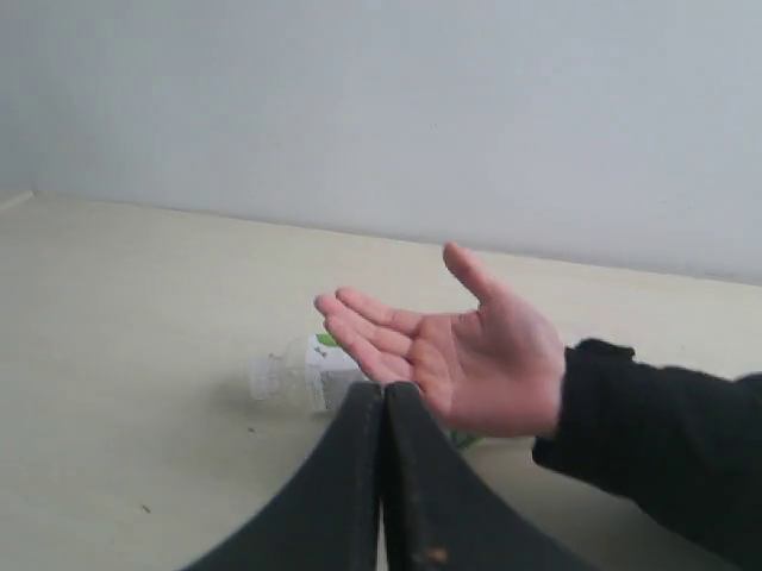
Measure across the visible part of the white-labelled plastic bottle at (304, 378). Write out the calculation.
Real size ~ 6.9 cm
Opposite edges: (288, 345), (321, 410)
Size in the image = sqrt((321 - 288)**2 + (410 - 345)**2) = 73 px
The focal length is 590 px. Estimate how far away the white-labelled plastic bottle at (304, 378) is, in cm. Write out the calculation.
Depth = focal length * real size / size in the image = 590 * 6.9 / 73 = 55.8 cm
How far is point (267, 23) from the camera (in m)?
0.747
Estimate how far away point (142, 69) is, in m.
0.856
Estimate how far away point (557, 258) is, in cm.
78.9
